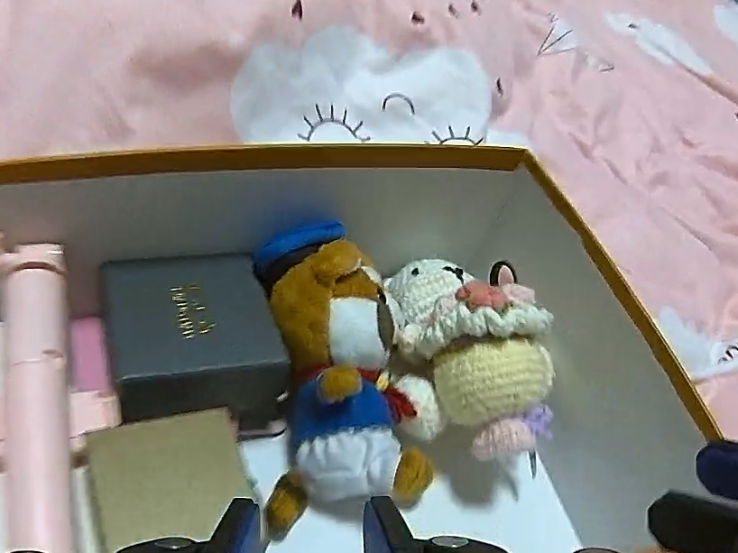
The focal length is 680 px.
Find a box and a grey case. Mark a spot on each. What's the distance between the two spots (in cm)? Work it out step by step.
Box: pixel (629, 429), depth ≈ 28.5 cm
Grey case: pixel (192, 336), depth ≈ 28.6 cm
Difference in the image plane ≈ 20.1 cm
Depth difference = 28.6 - 28.5 = 0.1 cm
Distance = √(difference in the image plane² + depth difference²) = √(20.1² + 0.1²) = 20.1 cm
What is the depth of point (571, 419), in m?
0.323
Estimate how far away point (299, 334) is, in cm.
29.3
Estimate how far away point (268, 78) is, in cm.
40.2
